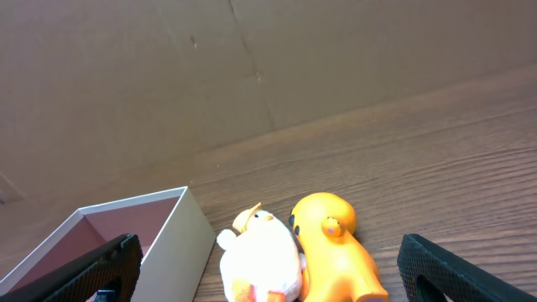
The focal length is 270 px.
Estimate the camera-relative 3D coordinates of the yellow hat. Units: cm. Axes: x forward, y left, z up.
[32.4, 3.0, -8.5]
